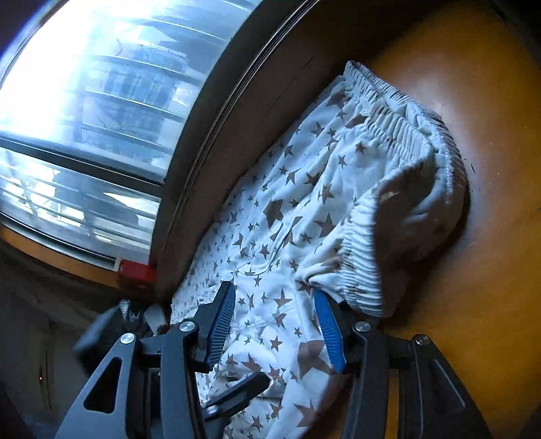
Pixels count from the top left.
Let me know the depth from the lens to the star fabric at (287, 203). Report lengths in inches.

It's roughly 8.5 inches from the lens.

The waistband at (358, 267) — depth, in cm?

Its depth is about 8.9 centimetres.

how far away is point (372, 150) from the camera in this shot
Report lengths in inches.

Roughly 4.9 inches from the viewpoint.

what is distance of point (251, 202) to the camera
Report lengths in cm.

Point (251, 202) sits about 29.6 centimetres away.

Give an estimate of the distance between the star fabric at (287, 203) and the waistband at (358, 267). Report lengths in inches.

5.3 inches or so.

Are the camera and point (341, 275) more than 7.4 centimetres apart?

Yes

